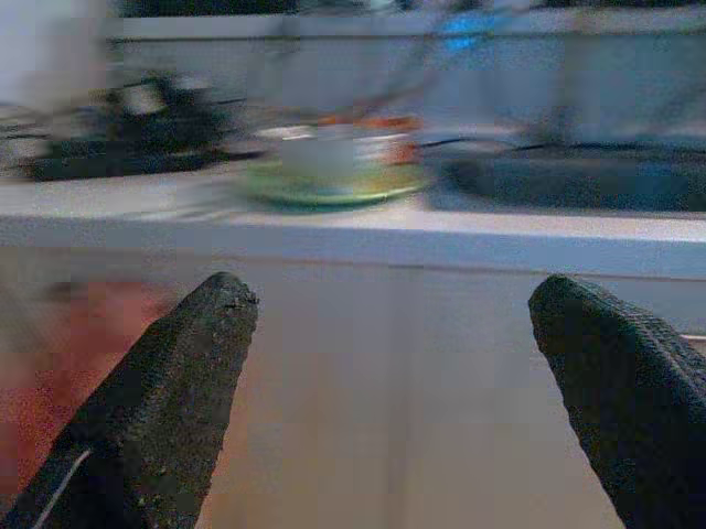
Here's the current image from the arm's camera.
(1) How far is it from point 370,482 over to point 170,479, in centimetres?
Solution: approximately 53.7 centimetres
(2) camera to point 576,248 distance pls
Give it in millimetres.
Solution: approximately 380 millimetres
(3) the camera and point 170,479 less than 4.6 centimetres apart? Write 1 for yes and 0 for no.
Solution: 0
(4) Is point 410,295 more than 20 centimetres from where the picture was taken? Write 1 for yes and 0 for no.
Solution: 1
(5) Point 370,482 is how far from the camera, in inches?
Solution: approximately 21.5 inches
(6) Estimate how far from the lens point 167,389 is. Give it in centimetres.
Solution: approximately 6.4 centimetres
